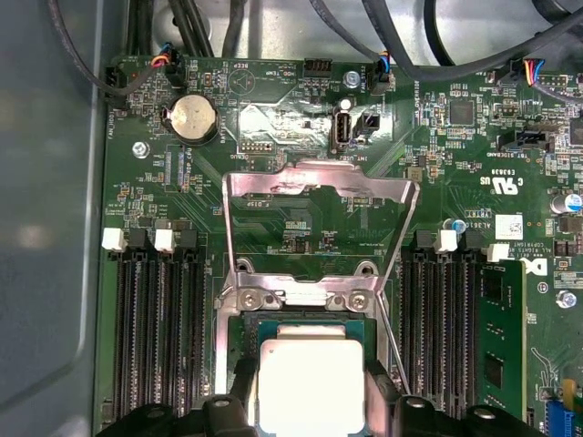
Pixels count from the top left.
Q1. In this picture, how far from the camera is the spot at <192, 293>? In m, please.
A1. Around 0.157 m.

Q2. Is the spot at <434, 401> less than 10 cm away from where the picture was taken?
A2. No.

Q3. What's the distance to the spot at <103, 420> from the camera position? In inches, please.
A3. Around 6.0 in.

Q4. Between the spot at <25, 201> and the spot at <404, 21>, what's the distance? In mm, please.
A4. Close to 186 mm.

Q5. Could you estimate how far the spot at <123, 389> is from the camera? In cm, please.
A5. Its depth is about 15.3 cm.

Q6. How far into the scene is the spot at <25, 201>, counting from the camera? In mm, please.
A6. Somewhere near 115 mm.

